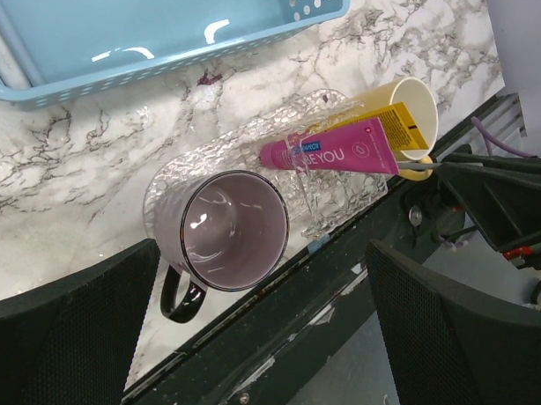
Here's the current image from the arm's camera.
* **point (288,120) vs point (389,385) nearer camera:** Point (288,120).
* **depth reading for point (219,94):** 0.341 meters.
* **range to point (298,6):** 0.355 meters.
